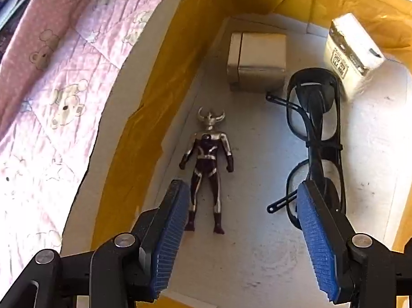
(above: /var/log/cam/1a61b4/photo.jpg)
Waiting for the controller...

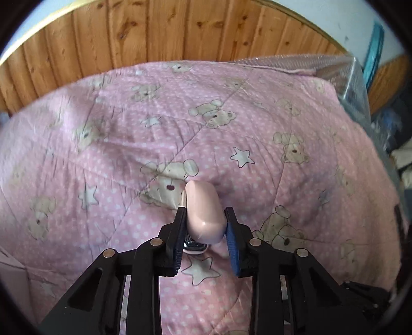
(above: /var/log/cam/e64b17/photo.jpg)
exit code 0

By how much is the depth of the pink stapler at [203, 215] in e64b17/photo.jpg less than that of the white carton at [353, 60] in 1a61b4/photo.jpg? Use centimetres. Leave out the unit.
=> 11.7
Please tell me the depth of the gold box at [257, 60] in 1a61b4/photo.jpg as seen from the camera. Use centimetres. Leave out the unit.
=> 24.0
